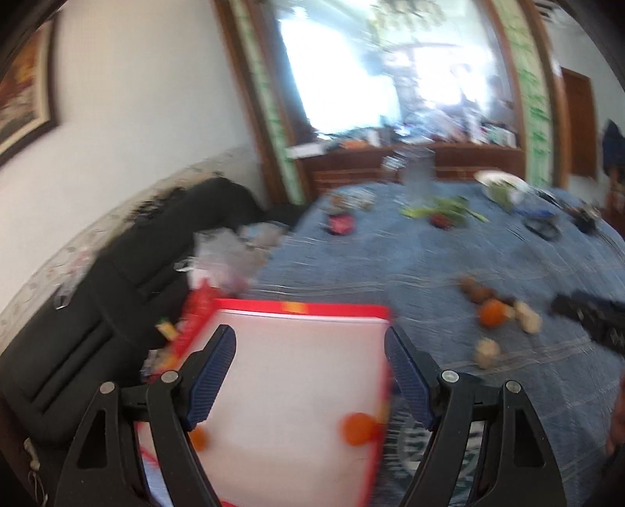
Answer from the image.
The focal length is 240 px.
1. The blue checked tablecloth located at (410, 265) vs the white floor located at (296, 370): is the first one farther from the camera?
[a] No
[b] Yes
b
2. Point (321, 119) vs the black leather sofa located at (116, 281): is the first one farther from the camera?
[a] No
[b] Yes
b
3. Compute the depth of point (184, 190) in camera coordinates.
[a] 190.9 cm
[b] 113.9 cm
b
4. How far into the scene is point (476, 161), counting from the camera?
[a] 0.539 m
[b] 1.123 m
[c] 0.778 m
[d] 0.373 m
c
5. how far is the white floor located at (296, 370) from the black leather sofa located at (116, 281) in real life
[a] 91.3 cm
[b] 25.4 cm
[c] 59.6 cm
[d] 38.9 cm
a
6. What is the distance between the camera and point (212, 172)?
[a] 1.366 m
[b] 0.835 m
a
